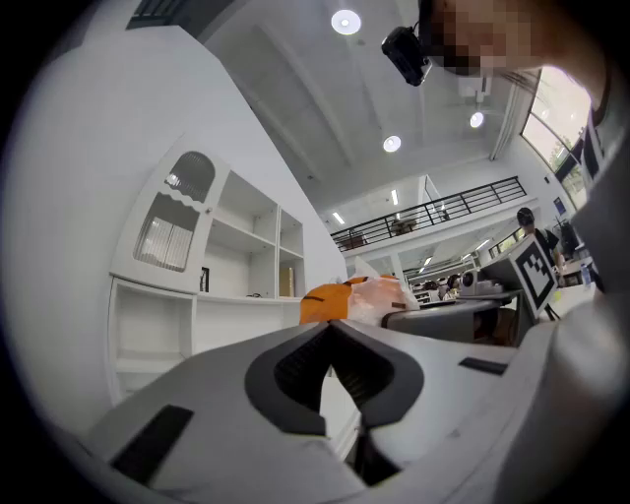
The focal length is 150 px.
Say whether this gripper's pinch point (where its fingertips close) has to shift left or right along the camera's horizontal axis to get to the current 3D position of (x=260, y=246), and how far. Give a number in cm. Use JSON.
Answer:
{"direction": "left", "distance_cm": 36.1}

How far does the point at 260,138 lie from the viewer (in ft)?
4.299

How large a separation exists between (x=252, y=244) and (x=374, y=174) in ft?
9.939

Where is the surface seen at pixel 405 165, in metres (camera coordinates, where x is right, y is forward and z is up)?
(1.799, 2.615, 1.778)

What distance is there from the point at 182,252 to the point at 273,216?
58.4 centimetres

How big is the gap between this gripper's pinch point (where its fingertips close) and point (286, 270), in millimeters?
921

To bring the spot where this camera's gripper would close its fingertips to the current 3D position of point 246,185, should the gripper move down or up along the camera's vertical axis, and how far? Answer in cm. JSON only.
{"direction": "up", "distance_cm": 42.9}

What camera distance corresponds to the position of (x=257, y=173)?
1167mm

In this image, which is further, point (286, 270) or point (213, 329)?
point (286, 270)

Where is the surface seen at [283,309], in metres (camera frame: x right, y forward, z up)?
(-0.259, 1.035, -0.437)

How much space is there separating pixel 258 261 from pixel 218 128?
44.01 inches

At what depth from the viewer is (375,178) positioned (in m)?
2.853

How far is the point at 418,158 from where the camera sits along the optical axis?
2.482 m

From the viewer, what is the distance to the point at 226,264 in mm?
779

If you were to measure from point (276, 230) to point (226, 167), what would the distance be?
0.441 meters

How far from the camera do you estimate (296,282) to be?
3.286ft

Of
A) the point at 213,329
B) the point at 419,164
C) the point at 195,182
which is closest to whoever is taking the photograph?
the point at 195,182

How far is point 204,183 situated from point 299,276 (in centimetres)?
76.7

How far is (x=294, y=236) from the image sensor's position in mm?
1135

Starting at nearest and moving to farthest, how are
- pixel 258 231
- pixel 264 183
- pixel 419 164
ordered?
pixel 258 231
pixel 264 183
pixel 419 164

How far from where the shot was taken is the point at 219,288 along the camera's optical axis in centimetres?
69.9

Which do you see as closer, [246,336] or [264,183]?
[246,336]

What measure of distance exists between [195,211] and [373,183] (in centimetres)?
316.0

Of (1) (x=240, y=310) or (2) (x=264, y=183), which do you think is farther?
(2) (x=264, y=183)

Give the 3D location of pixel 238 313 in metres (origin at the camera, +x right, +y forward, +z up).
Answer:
(-0.461, 0.752, -0.362)

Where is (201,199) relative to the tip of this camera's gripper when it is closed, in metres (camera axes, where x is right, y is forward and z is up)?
(-0.486, 0.382, 0.261)

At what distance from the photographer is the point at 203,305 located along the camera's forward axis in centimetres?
59.1
